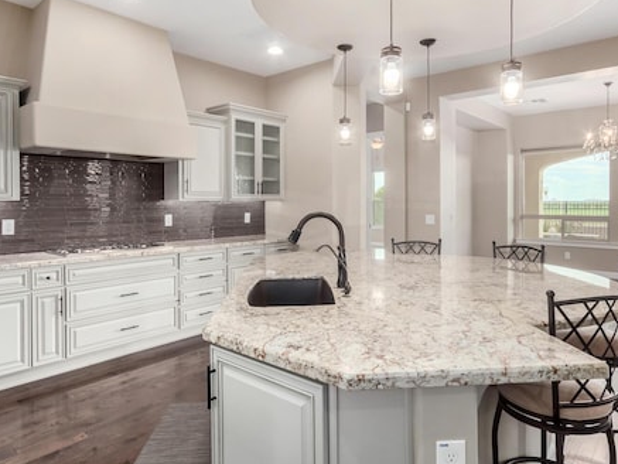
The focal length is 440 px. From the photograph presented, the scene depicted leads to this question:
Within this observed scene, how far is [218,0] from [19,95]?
163 centimetres

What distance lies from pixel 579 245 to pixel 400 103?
4.45 metres

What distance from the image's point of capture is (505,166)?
742 cm

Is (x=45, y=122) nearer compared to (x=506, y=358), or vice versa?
(x=506, y=358)

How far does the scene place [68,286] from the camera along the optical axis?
10.9 feet

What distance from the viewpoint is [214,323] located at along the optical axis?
5.10 ft

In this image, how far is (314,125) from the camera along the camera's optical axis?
4785mm

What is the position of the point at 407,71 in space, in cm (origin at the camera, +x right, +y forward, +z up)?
(113, 481, 183)

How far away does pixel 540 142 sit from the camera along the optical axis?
742 cm

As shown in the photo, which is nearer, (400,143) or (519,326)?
(519,326)

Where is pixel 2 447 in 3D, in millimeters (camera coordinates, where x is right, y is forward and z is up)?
(-1599, 2472, -1121)

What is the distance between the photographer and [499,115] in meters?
7.15

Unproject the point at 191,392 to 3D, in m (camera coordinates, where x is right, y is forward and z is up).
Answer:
(-0.79, 3.10, -1.08)

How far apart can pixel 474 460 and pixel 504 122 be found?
7.24 meters

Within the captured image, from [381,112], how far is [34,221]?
464cm

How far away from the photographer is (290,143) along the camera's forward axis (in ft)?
16.5

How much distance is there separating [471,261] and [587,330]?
1.01 meters

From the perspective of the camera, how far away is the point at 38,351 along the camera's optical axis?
3.23 meters

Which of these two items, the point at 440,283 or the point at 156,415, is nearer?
the point at 440,283

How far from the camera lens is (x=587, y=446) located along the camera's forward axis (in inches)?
92.5

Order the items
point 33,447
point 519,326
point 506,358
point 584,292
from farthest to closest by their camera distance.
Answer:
point 33,447 → point 584,292 → point 519,326 → point 506,358

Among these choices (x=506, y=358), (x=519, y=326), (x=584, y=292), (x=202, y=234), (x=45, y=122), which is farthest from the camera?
(x=202, y=234)

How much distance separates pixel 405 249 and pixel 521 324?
2.87m
